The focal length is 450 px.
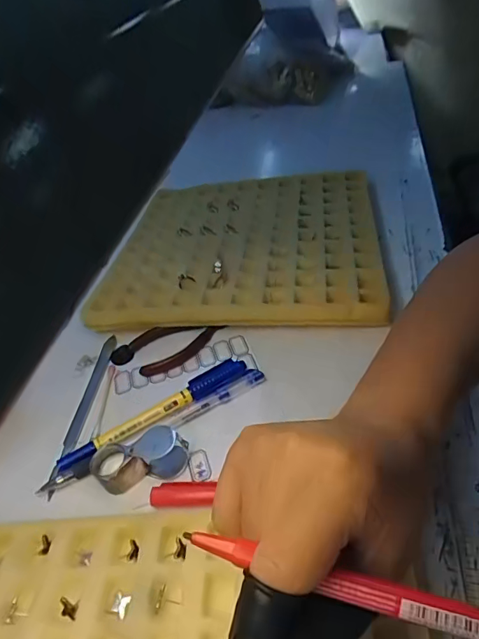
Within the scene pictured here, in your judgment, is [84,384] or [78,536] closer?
[78,536]

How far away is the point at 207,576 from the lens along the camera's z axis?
0.733 feet

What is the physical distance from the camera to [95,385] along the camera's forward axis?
36.0 cm

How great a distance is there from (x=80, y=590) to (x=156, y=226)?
1.234 ft

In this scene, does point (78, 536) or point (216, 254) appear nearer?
point (78, 536)

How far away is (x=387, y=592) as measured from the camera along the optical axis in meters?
0.145

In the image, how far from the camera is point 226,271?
0.406 meters

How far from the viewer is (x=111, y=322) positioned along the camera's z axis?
0.388 m

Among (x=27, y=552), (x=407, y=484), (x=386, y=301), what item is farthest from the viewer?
(x=386, y=301)

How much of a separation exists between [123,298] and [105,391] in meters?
0.088

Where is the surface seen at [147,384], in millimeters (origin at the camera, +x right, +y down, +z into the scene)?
(-71, 50, 349)

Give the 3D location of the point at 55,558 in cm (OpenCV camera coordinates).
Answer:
(-9.8, 12.8, 24.2)

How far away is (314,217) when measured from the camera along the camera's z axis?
1.523 feet

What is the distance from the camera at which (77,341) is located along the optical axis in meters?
0.411

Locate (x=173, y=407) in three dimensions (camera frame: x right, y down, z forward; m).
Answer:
(-0.047, 0.062, 0.320)

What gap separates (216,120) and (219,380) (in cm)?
68.4

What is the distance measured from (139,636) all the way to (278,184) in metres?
0.448

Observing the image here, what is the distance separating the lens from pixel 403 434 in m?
0.203

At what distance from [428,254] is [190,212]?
0.861 feet

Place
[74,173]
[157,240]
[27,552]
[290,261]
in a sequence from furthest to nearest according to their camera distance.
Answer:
1. [74,173]
2. [157,240]
3. [290,261]
4. [27,552]

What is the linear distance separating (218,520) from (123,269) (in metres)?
0.296

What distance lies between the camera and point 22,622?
22.1 centimetres

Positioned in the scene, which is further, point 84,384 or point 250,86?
point 250,86
